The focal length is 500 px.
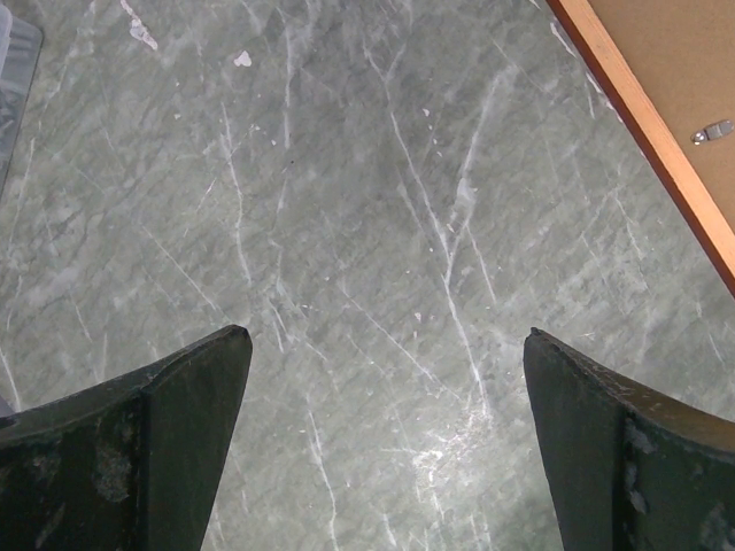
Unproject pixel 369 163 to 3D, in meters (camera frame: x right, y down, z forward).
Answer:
(0.002, -0.079, 0.353)

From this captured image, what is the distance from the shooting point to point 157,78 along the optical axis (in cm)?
37.2

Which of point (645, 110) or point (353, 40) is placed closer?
point (645, 110)

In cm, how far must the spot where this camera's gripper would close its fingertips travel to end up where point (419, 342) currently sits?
21.6

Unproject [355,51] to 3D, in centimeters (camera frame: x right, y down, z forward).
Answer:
(-0.8, -15.7, 34.7)

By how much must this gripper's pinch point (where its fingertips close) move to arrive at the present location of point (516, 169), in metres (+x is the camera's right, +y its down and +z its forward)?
(0.098, -0.092, 0.188)

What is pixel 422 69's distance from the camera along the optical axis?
34.1cm

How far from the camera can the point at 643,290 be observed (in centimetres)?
33.2

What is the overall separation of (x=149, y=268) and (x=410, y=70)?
0.242m

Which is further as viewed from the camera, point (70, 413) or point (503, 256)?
point (503, 256)

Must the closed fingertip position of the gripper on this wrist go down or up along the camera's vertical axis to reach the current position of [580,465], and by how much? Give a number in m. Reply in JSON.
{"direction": "down", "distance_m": 0.021}

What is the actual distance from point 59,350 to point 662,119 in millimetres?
475

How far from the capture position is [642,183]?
32.5 centimetres

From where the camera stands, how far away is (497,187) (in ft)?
1.118

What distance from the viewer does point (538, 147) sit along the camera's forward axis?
0.334m

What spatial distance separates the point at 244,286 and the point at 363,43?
19.4 cm

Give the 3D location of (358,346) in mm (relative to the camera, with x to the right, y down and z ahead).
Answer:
(-5, 52, 368)

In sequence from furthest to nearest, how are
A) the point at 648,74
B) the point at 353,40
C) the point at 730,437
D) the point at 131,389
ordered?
the point at 353,40 > the point at 648,74 > the point at 131,389 > the point at 730,437

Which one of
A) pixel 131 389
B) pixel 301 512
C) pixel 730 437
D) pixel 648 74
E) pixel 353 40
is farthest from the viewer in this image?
pixel 301 512

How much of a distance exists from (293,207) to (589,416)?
299 mm

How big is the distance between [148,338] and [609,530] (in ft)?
1.230

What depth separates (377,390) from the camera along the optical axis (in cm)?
36.9

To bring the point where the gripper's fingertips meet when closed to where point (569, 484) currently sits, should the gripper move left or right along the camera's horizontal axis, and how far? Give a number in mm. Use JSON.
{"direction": "right", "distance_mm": 39}

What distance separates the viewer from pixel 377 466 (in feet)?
1.232

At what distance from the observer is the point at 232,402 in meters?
0.140

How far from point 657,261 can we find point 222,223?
31.3 centimetres

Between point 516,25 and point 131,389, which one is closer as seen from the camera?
point 131,389
